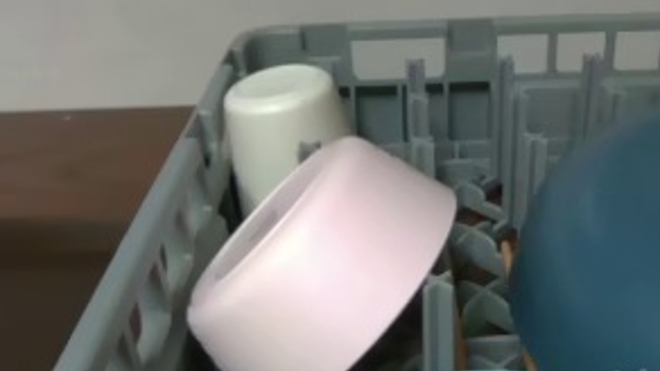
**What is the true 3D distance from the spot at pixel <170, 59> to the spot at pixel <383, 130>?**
Around 22.5 centimetres, point to point.

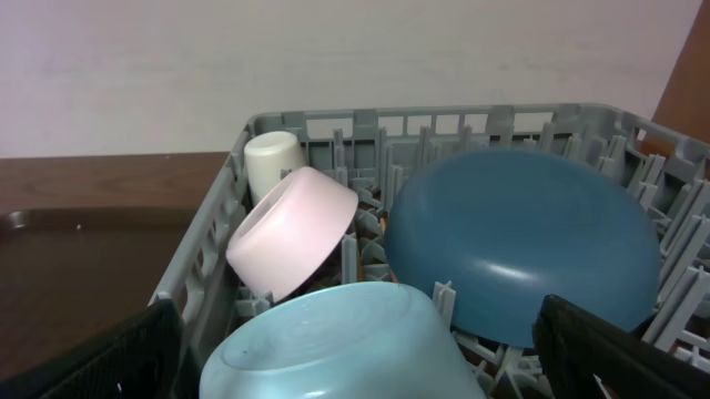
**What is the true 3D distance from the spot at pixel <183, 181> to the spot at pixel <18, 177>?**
Around 25.1 centimetres, point to point.

